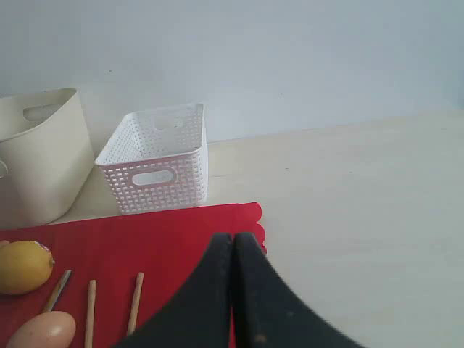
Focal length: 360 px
How far ahead of the fingertips is the egg near (52, 329), measured along the gripper's pointing direction?
Answer: 14.1 cm.
Up or down, going by the wrist camera, to point the end effector at the egg near (52, 329)?
Answer: Down.
If the gripper were to line up with the egg near (52, 329), would it shift left or right?
Answer: Left.
